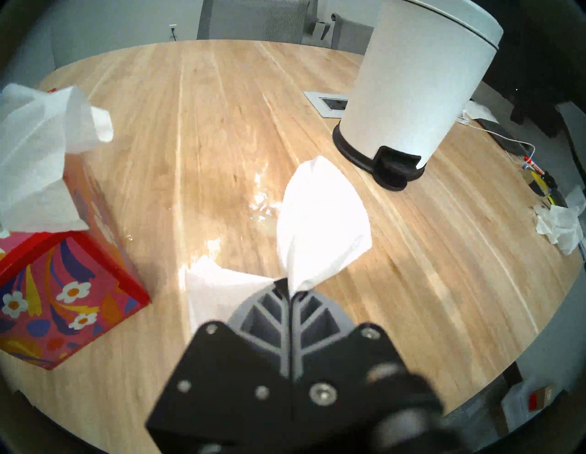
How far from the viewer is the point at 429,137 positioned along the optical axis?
0.979ft

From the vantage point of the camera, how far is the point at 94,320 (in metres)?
0.14

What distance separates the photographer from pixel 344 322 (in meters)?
0.08

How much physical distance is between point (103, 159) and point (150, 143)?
2.74 inches

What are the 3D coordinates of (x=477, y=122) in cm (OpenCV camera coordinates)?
(69.8, -38.6, 71.2)

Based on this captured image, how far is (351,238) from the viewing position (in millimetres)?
122

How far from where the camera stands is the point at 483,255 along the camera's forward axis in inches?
11.55

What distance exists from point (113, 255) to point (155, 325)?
76 mm

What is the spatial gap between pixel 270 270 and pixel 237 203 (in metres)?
0.10

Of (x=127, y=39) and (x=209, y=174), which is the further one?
(x=127, y=39)

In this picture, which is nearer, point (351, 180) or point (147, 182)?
point (147, 182)

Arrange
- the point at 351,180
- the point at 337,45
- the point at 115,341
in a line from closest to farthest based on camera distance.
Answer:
1. the point at 115,341
2. the point at 351,180
3. the point at 337,45

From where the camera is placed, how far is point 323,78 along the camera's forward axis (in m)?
0.60

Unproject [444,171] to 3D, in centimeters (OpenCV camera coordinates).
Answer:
(30.5, -10.8, 41.3)

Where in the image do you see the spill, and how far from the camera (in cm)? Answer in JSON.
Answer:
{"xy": [263, 206], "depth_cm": 27.1}

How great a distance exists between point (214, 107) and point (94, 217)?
1.080 ft

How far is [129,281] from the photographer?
14.7 cm

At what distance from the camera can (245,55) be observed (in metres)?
0.61
